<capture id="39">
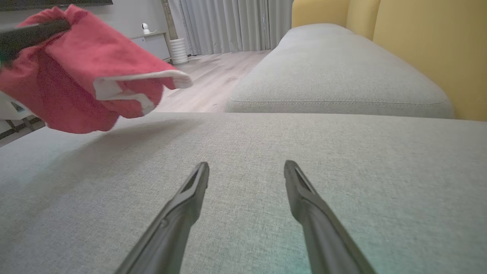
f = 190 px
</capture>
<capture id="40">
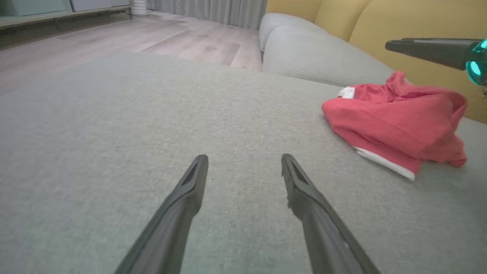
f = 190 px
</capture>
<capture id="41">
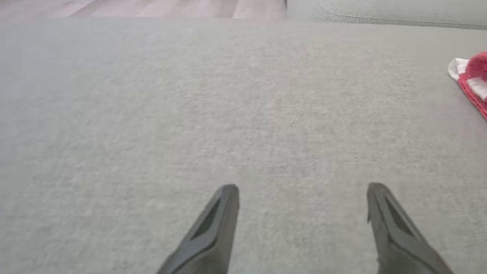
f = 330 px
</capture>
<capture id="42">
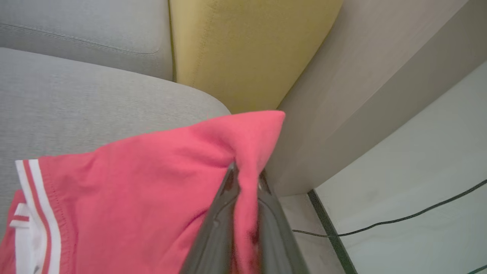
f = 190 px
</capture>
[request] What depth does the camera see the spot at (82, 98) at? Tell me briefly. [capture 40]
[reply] 0.223 meters or so.
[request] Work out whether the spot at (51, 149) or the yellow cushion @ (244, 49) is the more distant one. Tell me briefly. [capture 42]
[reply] It's the yellow cushion @ (244, 49).
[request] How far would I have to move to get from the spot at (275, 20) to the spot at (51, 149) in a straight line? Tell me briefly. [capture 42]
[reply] roughly 0.410 meters
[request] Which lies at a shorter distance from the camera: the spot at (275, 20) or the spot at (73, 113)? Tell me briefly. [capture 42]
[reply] The closer one is the spot at (73, 113).
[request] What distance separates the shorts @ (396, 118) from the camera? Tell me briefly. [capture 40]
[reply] 0.187 meters.
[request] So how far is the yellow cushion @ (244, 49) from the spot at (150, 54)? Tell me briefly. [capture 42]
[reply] 0.223 meters
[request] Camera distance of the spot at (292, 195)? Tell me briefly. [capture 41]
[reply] The spot at (292, 195) sits about 0.161 meters away.
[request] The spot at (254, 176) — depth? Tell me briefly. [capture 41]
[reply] The depth is 0.173 meters.
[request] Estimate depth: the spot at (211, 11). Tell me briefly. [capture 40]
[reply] Estimated at 3.083 meters.
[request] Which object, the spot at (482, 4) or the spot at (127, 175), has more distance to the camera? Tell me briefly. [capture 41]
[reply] The spot at (482, 4) is farther.
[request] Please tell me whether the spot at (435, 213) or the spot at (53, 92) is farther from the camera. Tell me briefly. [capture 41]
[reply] That would be the spot at (53, 92).
